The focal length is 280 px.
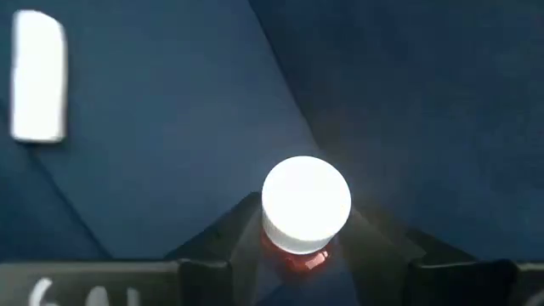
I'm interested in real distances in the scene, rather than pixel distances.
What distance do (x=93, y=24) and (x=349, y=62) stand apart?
0.18 m

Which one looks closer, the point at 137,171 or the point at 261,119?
the point at 137,171

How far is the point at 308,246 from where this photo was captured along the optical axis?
0.288 feet

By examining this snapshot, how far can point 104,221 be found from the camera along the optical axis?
0.19 meters

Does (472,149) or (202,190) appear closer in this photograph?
(472,149)

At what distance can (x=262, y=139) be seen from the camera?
0.791 feet

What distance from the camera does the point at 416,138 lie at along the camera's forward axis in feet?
0.48

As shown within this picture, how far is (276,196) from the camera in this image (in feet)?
0.29

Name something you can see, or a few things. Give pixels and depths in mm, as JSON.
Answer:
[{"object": "white tube", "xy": [38, 76], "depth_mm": 170}, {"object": "small red bottle", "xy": [303, 208], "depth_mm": 86}]

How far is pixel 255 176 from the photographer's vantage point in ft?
0.78

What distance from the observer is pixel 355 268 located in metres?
0.09

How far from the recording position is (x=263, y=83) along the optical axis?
0.24m

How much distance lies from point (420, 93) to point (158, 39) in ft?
0.61

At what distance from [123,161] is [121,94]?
0.158ft

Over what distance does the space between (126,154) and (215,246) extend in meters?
0.17

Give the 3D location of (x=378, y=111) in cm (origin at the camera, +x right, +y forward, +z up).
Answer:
(6.0, 15.8, 2.5)

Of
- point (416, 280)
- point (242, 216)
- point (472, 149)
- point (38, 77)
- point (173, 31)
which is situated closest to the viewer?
point (416, 280)

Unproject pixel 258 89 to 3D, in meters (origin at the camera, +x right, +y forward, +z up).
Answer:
(-0.013, 0.238, 0.056)
